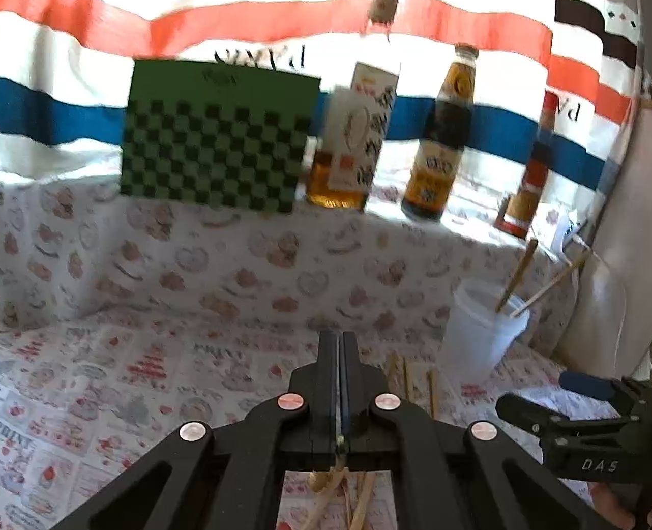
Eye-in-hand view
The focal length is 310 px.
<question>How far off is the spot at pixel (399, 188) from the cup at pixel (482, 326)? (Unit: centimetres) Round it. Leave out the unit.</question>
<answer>24</answer>
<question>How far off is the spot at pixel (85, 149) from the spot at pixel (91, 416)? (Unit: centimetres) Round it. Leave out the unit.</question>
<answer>29</answer>
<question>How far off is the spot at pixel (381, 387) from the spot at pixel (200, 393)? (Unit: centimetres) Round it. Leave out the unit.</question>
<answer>22</answer>
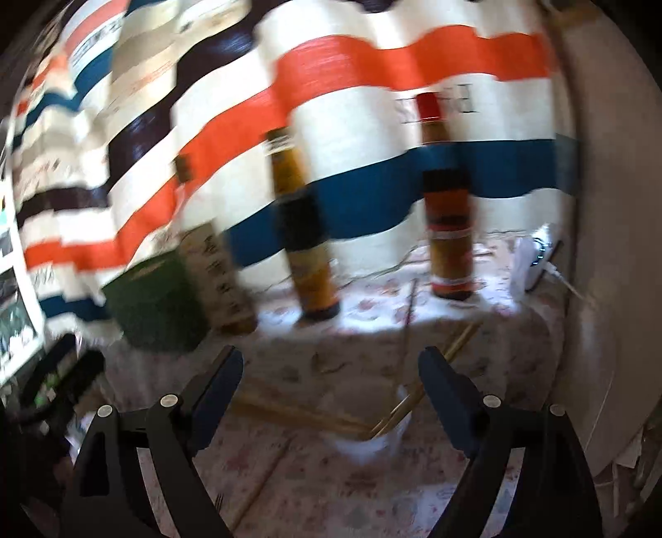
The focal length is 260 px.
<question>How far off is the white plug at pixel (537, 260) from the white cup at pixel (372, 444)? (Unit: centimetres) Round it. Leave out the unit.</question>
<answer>30</answer>
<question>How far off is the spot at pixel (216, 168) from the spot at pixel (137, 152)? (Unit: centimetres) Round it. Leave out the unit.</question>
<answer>16</answer>
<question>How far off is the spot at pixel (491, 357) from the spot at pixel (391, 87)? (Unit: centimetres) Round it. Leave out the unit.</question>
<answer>36</answer>
